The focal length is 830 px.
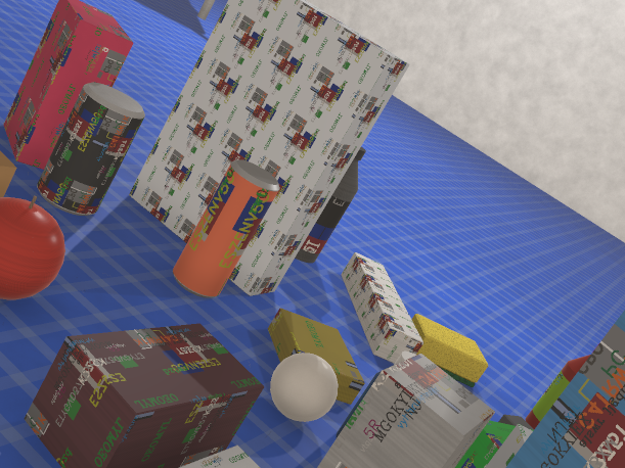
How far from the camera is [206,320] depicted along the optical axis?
0.775 meters

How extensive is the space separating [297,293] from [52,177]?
307 mm

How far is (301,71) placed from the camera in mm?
839

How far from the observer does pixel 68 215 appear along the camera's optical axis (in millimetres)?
816

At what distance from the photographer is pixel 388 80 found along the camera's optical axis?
82.3 centimetres

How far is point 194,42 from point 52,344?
1.602m

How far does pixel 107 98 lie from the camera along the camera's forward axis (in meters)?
0.791

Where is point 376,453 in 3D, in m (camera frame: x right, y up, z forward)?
(0.043, -0.147, 0.559)

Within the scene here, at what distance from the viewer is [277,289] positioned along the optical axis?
0.934 meters

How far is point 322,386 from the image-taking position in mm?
673

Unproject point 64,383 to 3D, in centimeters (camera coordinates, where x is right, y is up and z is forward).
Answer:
(-15.1, -9.1, 50.1)

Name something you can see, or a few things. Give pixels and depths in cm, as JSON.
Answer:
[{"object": "box", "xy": [270, 117], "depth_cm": 85.7}, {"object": "can", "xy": [90, 149], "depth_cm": 79.4}]

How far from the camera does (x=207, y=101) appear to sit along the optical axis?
2.930ft

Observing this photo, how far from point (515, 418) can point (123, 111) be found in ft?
1.720
